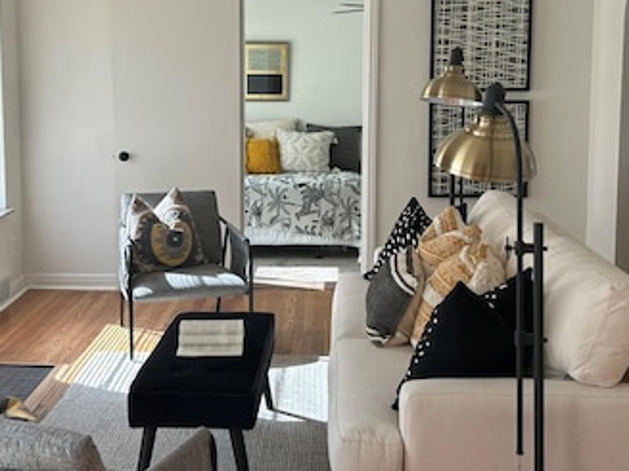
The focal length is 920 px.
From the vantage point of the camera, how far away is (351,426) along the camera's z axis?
2.54m

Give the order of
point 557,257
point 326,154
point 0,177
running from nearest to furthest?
point 557,257, point 0,177, point 326,154

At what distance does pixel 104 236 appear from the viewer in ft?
20.0

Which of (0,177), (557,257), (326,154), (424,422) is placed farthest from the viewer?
(326,154)

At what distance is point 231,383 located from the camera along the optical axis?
3.03 m

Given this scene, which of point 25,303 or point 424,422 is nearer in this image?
point 424,422

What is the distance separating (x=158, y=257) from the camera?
4.75 metres

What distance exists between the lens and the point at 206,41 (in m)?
5.77

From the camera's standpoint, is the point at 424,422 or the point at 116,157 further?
the point at 116,157

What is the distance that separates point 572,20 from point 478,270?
10.5ft

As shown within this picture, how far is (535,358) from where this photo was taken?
2.26 metres

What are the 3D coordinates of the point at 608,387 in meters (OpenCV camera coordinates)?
(0.79, 0.40, 2.52)

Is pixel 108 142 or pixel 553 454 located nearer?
pixel 553 454

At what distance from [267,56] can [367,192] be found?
144 inches

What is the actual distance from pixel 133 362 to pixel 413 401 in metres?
2.47

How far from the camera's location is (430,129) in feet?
19.5

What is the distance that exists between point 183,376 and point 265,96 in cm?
650

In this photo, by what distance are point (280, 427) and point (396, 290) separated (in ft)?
2.83

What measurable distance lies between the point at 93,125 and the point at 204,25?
998mm

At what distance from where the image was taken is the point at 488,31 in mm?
5820

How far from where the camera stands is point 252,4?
915 cm

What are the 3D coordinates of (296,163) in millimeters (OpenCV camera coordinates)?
(-163, -640, 8106)

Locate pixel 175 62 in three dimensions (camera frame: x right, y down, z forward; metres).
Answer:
(-0.89, -1.11, 5.79)
